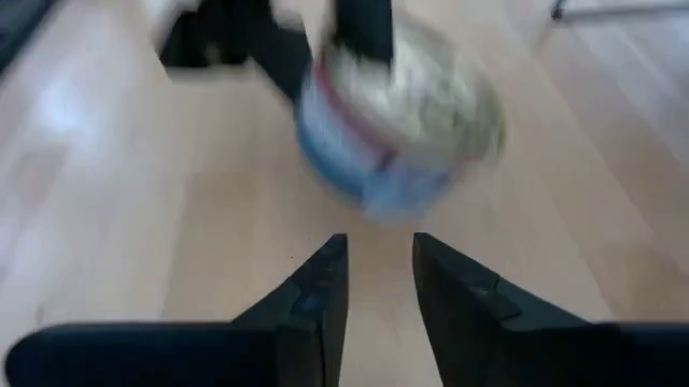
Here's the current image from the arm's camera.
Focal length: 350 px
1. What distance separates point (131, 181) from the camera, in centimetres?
It's about 23.9 cm away.
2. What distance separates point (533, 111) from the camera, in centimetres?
It's about 26.8 cm away.
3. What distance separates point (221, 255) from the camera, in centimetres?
It's about 20.6 cm away.
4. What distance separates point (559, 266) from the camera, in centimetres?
It's about 19.7 cm away.
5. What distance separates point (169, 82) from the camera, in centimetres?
It's about 29.9 cm away.
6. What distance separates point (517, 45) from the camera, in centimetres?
It's about 31.8 cm away.
